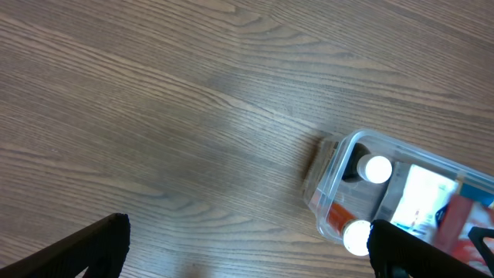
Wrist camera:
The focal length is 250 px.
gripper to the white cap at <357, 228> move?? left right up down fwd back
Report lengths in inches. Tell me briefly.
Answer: Estimate: 4.2 inches right, 4.3 inches down and 4.2 inches forward.
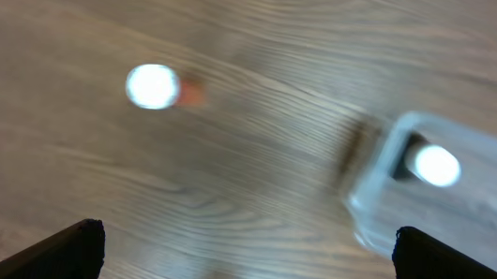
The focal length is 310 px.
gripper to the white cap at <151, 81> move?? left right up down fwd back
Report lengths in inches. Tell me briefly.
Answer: Estimate: 2.9 inches left, 0.1 inches up and 6.1 inches forward.
